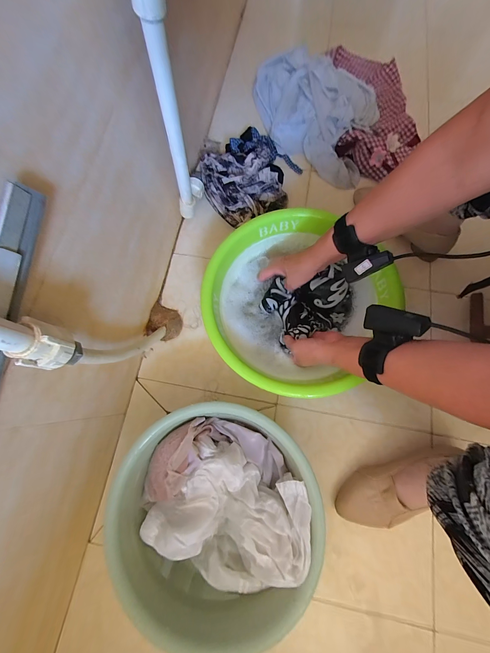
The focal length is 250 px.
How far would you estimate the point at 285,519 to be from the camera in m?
0.38

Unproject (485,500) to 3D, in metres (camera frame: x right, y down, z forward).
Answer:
(0.187, 0.136, 0.196)

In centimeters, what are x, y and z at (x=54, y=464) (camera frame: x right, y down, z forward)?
(-26.1, 18.9, 34.5)

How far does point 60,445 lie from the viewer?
0.35 meters

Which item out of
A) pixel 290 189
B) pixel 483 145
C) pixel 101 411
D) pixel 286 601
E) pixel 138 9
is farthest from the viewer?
pixel 290 189

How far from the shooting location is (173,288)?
58.1 centimetres

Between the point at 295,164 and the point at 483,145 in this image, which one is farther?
the point at 295,164

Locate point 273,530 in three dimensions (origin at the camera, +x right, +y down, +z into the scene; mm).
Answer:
(43, 305, 376)

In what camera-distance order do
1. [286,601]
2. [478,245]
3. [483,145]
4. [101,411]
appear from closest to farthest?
[483,145]
[286,601]
[101,411]
[478,245]

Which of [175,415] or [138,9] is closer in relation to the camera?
[138,9]

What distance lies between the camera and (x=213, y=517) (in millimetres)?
383

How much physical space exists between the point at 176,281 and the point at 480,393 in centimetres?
54.3

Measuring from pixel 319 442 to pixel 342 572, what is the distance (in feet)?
0.67

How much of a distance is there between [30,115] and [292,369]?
1.516 feet

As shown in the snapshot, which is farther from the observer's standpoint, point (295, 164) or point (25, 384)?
point (295, 164)

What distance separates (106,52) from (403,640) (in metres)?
0.98

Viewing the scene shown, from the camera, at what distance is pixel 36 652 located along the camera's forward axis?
14.97 inches

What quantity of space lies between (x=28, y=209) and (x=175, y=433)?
1.125ft

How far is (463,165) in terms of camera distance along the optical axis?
9.98 inches

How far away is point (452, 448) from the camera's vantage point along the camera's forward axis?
0.45m

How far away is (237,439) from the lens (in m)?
0.43

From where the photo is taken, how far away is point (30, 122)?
24.6cm

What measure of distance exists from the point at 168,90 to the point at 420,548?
0.82 m
